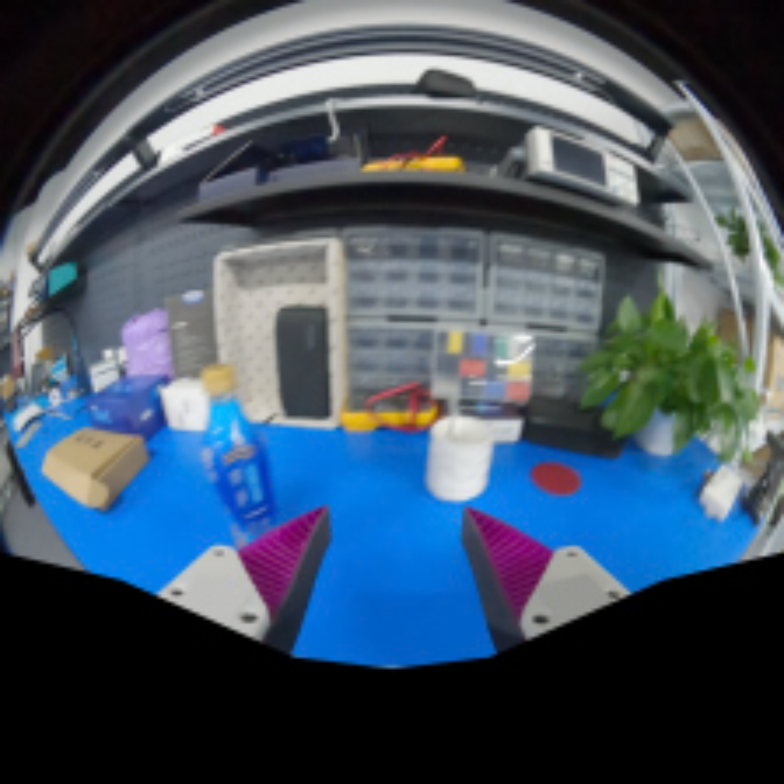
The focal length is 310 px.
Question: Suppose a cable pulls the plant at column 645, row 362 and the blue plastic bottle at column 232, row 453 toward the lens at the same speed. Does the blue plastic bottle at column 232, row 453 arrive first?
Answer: yes

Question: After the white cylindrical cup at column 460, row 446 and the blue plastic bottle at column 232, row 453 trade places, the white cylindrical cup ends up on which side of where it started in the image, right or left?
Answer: left

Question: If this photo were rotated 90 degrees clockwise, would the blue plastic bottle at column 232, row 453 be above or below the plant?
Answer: above

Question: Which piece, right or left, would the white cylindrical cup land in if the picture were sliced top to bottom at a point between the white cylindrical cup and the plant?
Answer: left

